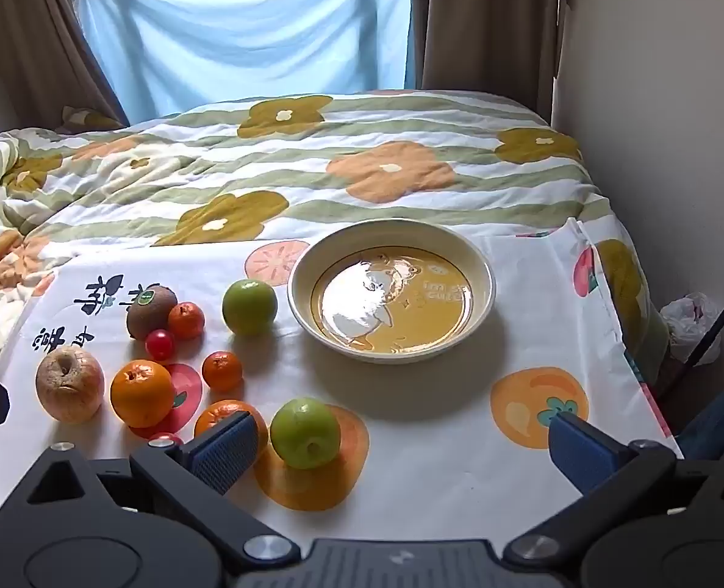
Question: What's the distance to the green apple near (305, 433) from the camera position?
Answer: 310 mm.

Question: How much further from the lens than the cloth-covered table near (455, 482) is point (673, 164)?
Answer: 503 mm.

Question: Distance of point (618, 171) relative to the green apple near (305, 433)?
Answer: 1140 mm.

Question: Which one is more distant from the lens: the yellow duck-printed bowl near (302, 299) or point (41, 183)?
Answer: Point (41, 183).

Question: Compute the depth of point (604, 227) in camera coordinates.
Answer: 768 mm.

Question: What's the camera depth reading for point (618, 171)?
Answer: 1065 mm.

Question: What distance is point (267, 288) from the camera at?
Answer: 427 mm.

